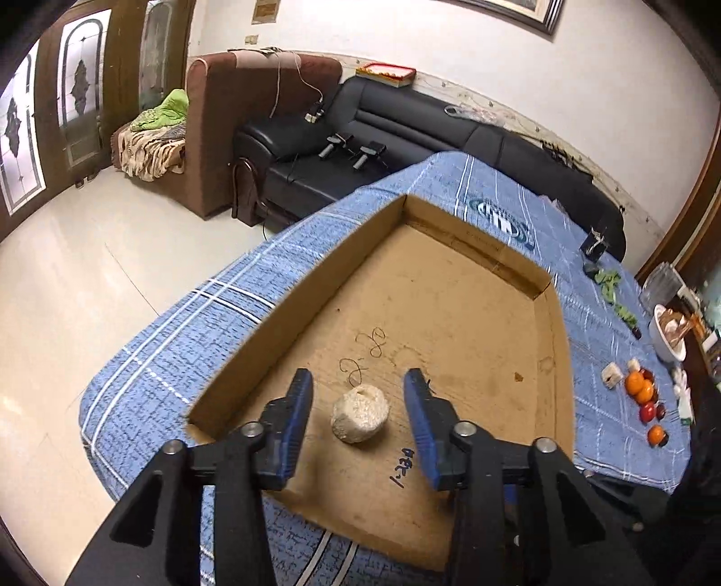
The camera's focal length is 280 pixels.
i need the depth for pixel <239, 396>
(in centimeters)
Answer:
13.2 centimeters
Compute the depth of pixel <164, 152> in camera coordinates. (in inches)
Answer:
44.5 inches
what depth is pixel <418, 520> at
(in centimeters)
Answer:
11.6 centimeters
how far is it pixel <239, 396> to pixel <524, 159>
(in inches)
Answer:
58.1 inches
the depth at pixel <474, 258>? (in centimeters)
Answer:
30.0 centimeters
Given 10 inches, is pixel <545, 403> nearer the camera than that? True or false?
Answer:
true
